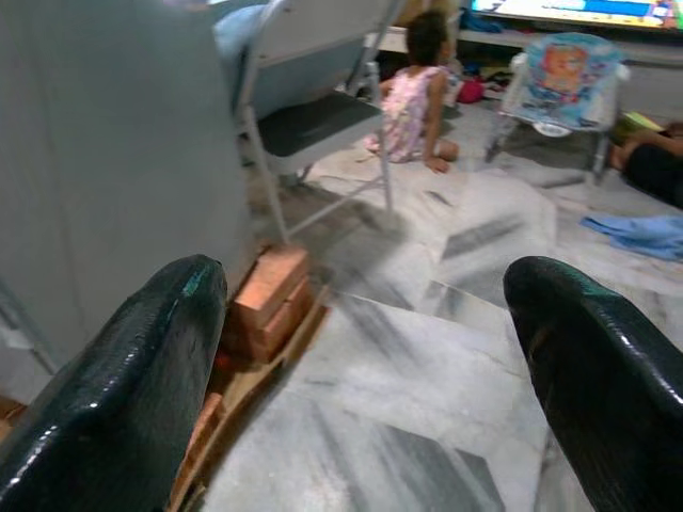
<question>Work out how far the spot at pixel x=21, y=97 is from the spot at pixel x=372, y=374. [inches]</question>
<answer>About 30.9 inches, straight-line.</answer>
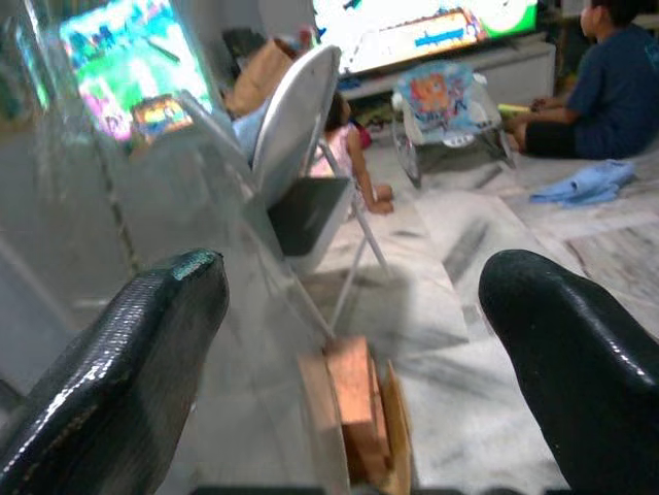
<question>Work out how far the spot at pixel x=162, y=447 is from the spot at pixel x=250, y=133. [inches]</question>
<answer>About 26.8 inches, straight-line.</answer>
